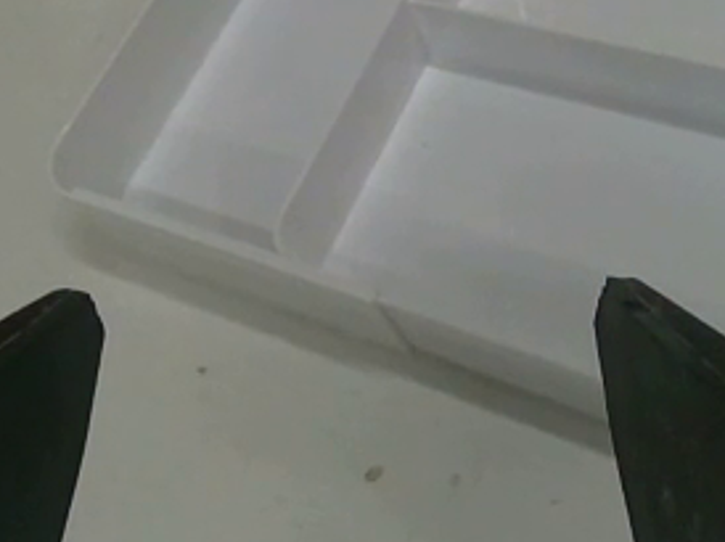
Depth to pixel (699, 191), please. Roughly 31.7 cm.
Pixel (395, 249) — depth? Roughly 33.9 cm.
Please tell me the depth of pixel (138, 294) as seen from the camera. Roughly 36.8 cm.
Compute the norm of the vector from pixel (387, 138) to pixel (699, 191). Roughly 10.5 cm.
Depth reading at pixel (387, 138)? Roughly 35.5 cm.
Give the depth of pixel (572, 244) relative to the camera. Roughly 32.2 cm.
